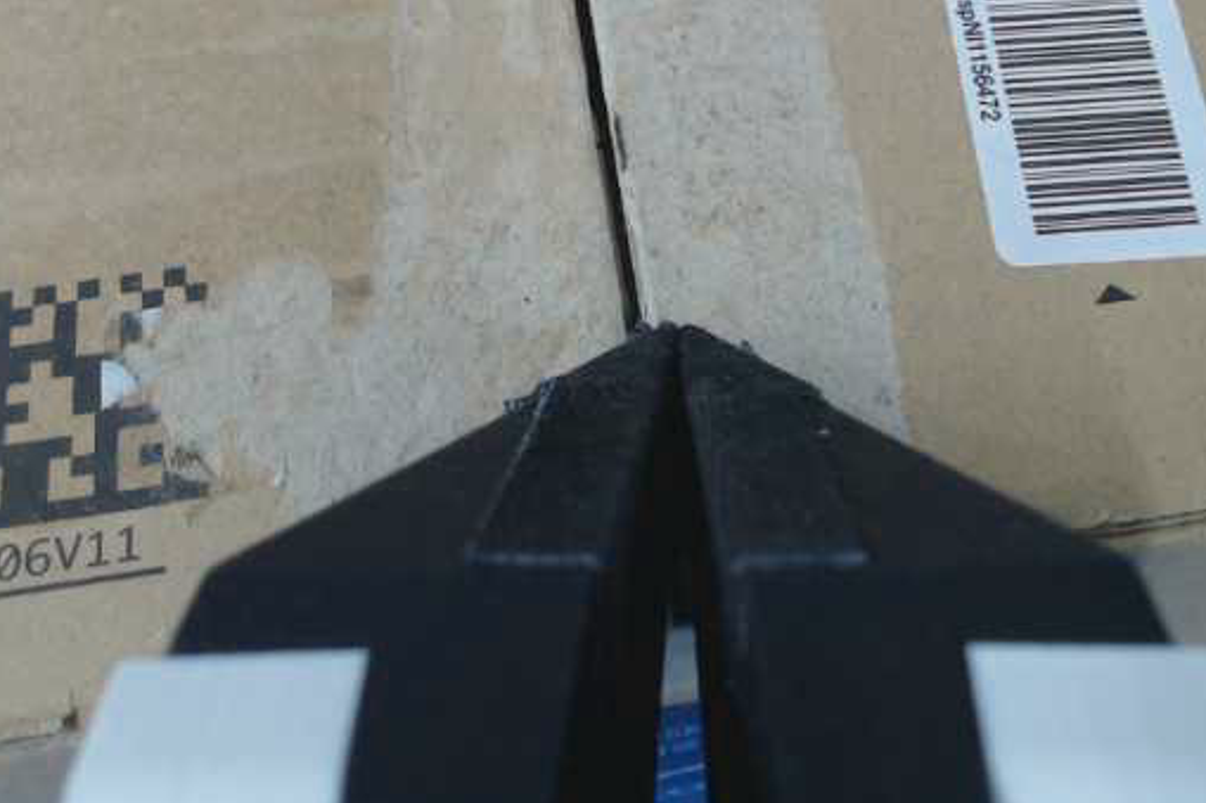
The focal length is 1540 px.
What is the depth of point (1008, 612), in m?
0.088
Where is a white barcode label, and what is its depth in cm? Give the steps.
Pixel: (1100, 159)
Edges: (966, 91), (1184, 47)
Size in pixels = sqrt((1184 - 966)^2 + (91 - 47)^2) = 222 px
Physical size: about 2.7 cm
Distance from the camera = focal length * physical size / size in pixels = 1540 * 2.7 / 222 = 18.7 cm
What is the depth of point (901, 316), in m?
0.169
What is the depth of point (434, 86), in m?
0.188
